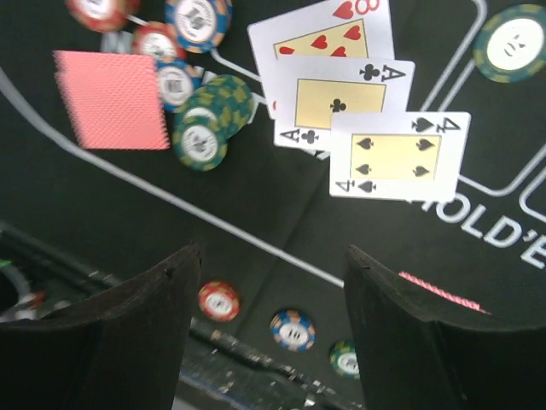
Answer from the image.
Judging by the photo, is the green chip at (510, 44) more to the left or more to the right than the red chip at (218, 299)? right
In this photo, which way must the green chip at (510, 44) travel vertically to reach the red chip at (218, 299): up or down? down
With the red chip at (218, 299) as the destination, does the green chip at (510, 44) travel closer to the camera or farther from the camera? farther
